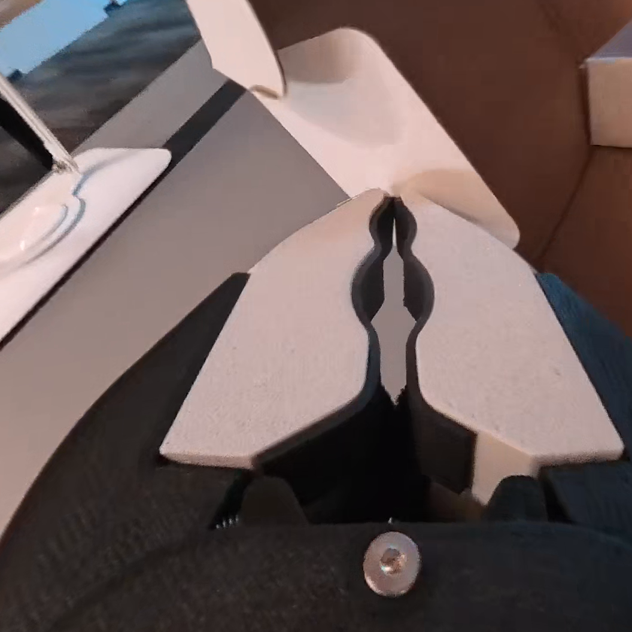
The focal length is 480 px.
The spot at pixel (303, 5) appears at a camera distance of 126 millimeters.
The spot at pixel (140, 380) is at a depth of 82 millimeters.
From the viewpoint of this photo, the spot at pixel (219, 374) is 81 millimeters away.
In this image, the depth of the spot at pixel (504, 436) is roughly 66 millimeters.
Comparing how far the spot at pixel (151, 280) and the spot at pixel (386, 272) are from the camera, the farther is the spot at pixel (151, 280).
